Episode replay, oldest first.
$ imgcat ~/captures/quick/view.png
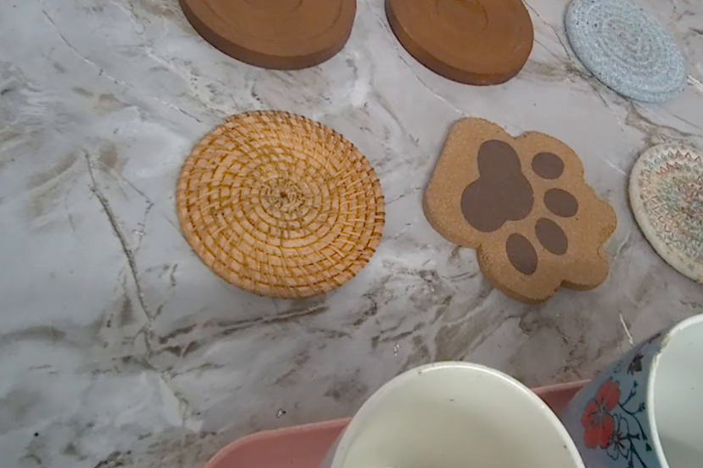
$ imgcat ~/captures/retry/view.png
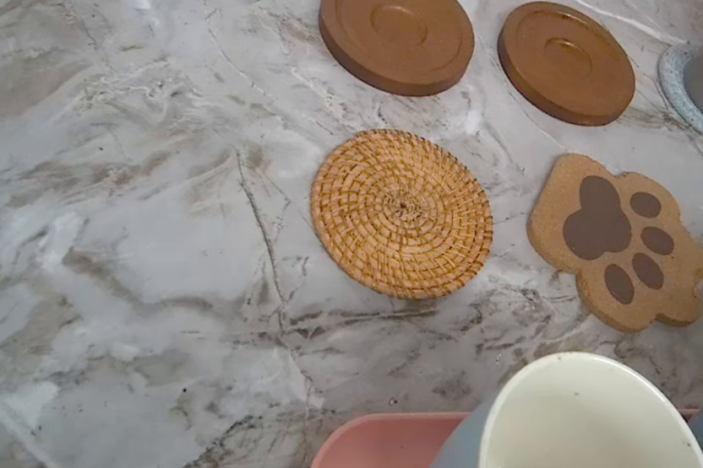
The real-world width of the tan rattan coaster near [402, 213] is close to 11 centimeters.
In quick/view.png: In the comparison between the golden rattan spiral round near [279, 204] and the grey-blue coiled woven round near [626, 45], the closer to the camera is the golden rattan spiral round.
